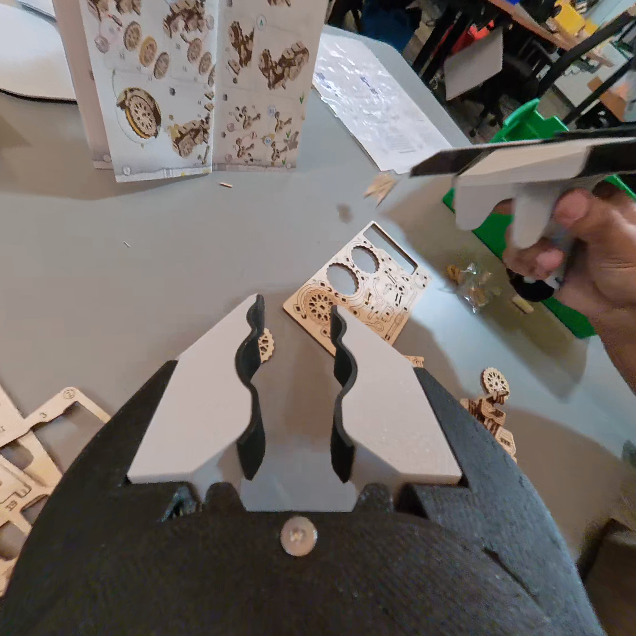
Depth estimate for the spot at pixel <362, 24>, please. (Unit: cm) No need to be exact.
Approximately 250 cm
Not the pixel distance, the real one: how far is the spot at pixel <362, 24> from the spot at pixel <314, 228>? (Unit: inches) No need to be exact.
Approximately 124 in
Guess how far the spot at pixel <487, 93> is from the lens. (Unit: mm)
Approximately 2909 mm
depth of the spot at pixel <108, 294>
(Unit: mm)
Approximately 179 mm
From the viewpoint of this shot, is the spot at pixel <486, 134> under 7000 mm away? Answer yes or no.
Yes
